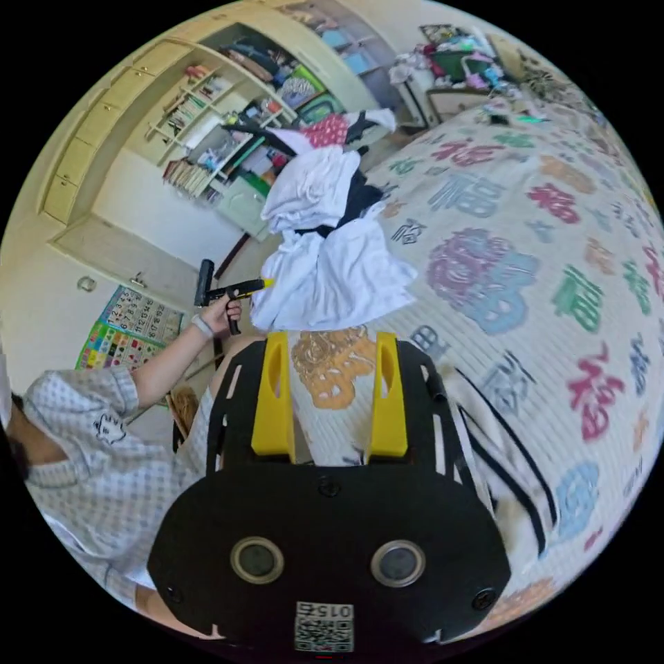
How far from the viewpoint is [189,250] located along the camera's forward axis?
6.282 feet

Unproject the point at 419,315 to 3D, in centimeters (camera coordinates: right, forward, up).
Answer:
(12.8, 27.5, 3.2)

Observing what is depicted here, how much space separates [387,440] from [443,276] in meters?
0.290

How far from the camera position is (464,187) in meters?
0.284

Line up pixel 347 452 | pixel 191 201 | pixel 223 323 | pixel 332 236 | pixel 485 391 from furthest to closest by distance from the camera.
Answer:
1. pixel 191 201
2. pixel 223 323
3. pixel 332 236
4. pixel 347 452
5. pixel 485 391

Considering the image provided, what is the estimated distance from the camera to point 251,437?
6.2cm

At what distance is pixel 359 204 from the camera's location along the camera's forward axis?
327mm

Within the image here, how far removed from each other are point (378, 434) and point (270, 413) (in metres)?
0.041

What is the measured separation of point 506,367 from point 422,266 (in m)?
0.203

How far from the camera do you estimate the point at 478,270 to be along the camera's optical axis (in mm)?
238

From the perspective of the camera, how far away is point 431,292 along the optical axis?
0.895ft

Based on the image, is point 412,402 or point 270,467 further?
point 412,402

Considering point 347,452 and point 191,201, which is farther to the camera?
point 191,201

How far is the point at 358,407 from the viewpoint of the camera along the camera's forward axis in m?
0.284

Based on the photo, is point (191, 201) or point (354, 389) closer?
point (354, 389)

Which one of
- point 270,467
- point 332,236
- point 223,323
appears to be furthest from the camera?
point 223,323

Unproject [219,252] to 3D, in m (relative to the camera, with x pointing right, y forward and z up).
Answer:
(-1.503, 2.156, 1.114)

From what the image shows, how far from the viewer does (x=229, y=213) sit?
1.488 meters

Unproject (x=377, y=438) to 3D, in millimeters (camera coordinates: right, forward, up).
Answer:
(15, 62, -36)

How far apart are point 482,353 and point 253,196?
2.074 metres

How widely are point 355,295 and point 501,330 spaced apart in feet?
0.722

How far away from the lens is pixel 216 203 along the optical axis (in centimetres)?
140.0

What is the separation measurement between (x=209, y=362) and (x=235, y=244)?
1.627m
